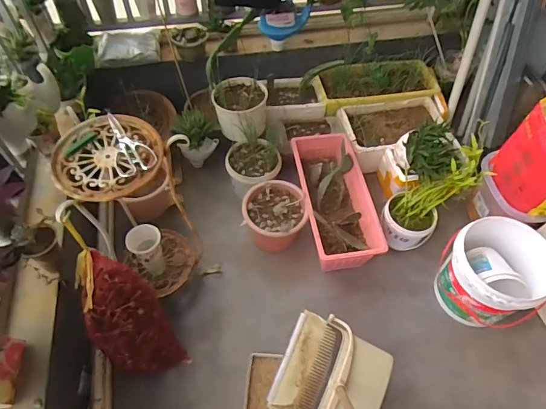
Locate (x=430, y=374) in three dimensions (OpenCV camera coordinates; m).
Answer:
(0.443, 0.478, 1.146)

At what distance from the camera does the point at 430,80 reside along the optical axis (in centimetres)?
160.1

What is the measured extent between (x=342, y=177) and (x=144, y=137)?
2.351 ft

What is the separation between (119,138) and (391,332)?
2.983ft

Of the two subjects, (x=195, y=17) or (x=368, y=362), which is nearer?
(x=368, y=362)

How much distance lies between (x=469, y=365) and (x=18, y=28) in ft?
5.322

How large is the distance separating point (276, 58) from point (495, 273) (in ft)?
3.472

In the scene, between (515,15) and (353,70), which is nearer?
(515,15)

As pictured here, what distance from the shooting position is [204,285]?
1288 millimetres

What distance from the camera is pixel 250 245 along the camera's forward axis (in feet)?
4.583

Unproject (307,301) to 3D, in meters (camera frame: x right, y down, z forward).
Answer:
(0.108, 0.307, 1.284)

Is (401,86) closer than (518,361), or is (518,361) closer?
(518,361)

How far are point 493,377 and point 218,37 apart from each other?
1436 mm

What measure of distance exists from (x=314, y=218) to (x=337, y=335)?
37.8cm

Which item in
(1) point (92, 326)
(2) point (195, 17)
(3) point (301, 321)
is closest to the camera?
(1) point (92, 326)

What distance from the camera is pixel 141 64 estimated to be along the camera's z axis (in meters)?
1.472

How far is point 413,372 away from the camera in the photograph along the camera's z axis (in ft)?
3.722

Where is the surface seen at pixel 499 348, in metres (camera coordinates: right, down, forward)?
(0.689, 0.437, 1.237)

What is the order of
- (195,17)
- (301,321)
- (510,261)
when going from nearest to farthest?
1. (301,321)
2. (510,261)
3. (195,17)

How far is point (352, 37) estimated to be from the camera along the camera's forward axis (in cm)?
154.2

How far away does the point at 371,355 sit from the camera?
1002 millimetres

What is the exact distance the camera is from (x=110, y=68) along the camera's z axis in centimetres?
145.0

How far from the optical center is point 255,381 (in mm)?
1127
